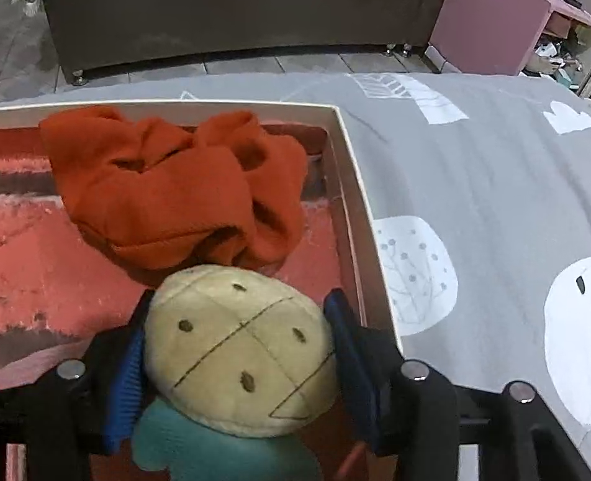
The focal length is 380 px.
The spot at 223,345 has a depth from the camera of 9cm.
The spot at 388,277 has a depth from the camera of 15cm.
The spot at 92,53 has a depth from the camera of 113cm.
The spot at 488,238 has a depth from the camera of 17cm.
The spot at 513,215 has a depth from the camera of 18cm.
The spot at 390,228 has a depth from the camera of 17cm.
